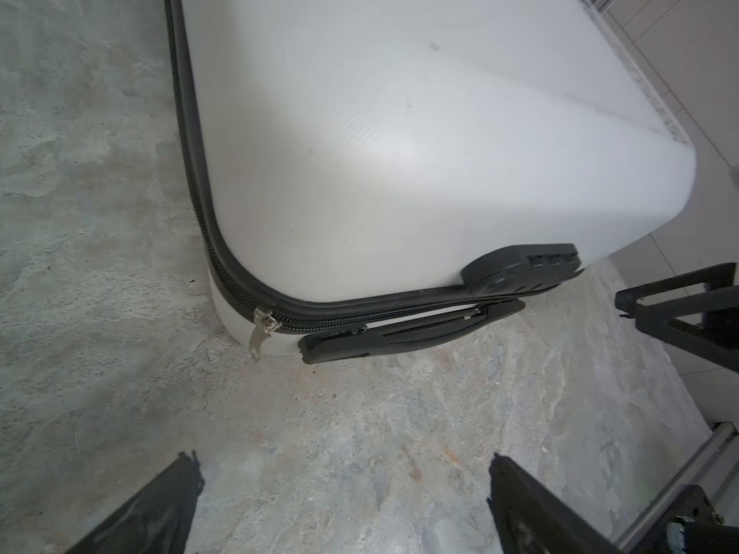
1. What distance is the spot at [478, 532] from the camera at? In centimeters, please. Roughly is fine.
About 27 cm.
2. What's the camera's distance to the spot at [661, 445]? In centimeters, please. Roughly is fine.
Depth: 46 cm.
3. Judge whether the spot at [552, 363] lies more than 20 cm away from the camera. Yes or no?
yes
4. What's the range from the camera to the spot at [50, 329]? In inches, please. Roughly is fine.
7 in, roughly.
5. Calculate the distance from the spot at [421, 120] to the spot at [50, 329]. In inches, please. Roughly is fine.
Roughly 10 in.
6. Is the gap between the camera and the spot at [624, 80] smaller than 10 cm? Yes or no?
no
